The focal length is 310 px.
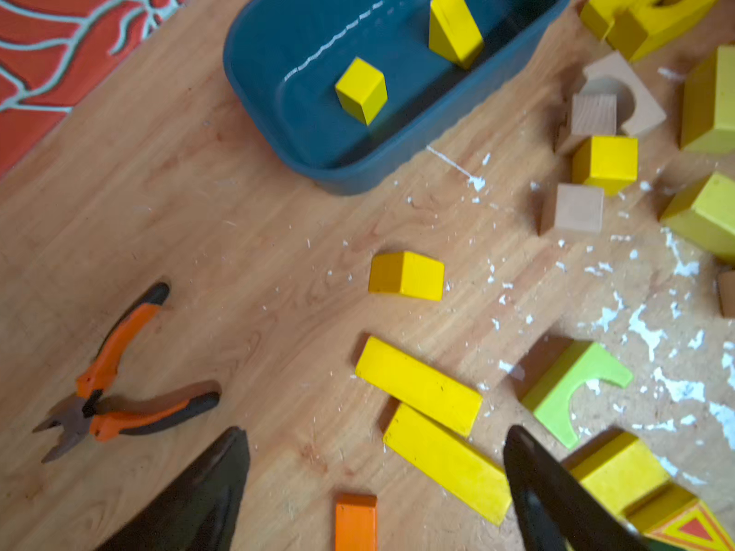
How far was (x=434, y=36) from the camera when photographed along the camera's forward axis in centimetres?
25.5

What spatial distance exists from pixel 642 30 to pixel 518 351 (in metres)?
0.24

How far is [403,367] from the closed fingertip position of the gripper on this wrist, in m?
0.14

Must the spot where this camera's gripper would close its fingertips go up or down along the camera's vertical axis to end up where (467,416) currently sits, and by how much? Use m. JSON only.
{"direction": "down", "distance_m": 0.044}

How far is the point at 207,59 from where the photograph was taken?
1.034 feet

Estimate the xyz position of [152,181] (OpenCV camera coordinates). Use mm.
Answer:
(-212, -88, 306)

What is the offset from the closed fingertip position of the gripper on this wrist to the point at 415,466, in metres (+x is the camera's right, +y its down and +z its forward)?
(0.034, 0.085, 0.136)

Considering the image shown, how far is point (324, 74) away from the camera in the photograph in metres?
0.28

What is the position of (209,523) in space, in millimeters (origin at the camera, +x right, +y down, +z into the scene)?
(-41, 61, 83)

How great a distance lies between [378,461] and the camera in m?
0.24

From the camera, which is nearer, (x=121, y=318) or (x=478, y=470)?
(x=478, y=470)

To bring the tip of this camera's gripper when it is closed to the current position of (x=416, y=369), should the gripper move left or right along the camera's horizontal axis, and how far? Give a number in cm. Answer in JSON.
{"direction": "right", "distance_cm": 3.5}

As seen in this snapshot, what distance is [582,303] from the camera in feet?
0.74

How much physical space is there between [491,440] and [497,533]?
0.06 meters

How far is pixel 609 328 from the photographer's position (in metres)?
0.22

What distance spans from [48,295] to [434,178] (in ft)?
1.25

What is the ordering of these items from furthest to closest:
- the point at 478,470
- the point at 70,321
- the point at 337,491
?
the point at 70,321 > the point at 337,491 > the point at 478,470

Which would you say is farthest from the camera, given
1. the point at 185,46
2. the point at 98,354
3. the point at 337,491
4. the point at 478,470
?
the point at 185,46

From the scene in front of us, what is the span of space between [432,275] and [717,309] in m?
0.20

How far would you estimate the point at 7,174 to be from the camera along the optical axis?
1.111 feet

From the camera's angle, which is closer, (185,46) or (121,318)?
(121,318)

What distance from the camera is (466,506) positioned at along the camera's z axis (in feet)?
0.73

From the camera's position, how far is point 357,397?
24.5 cm

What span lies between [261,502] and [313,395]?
85mm

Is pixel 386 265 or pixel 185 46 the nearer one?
pixel 386 265

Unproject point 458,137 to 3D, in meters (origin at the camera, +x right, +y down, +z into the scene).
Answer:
(0.078, -0.111, 0.259)

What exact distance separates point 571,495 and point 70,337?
395 mm
